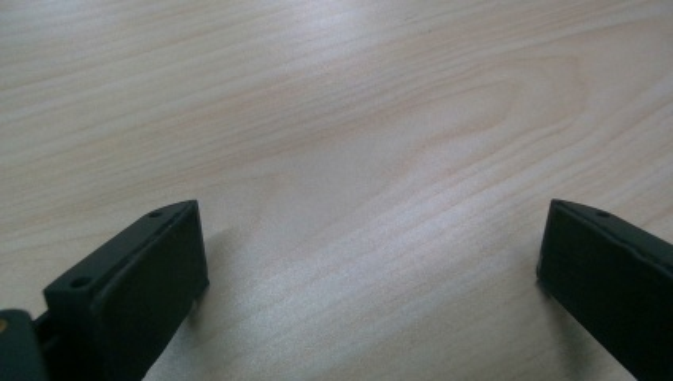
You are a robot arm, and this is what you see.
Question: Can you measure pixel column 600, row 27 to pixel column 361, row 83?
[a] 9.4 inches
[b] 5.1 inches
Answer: [b]

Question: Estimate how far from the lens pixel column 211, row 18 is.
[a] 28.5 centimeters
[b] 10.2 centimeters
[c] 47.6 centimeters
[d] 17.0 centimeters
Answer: [d]

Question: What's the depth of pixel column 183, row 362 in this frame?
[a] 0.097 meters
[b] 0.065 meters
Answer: [a]

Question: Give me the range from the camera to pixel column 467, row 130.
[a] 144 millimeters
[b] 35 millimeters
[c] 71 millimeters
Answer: [a]

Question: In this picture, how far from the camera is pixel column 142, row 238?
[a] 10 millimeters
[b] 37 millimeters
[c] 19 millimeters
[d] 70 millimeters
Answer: [d]

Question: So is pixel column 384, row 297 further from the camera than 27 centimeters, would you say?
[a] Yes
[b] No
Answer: [b]

